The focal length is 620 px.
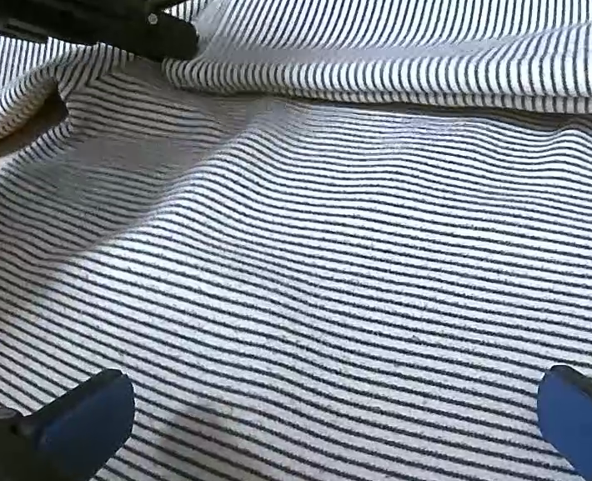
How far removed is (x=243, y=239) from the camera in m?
0.191

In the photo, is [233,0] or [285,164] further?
[233,0]

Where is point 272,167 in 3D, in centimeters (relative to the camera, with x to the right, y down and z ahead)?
(-0.8, -2.5, 21.3)

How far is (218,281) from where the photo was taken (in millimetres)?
181

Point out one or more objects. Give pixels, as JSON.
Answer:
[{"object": "black-and-white striped garment", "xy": [377, 248]}]

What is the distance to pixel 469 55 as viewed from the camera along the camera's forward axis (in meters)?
0.211

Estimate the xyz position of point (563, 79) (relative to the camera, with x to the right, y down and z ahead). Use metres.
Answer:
(0.089, -0.054, 0.189)

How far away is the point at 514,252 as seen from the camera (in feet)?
0.536

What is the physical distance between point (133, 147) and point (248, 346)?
4.79 inches

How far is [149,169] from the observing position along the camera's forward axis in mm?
234

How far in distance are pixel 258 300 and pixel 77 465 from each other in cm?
8.2

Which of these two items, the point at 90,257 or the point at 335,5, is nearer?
the point at 90,257

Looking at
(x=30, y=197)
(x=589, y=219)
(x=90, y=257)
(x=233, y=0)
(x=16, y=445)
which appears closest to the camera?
(x=16, y=445)

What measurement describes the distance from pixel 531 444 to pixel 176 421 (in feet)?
0.282

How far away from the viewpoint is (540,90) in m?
0.193

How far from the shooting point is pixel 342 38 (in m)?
0.248

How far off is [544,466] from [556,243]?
6.7 centimetres

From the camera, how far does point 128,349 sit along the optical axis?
6.68 inches
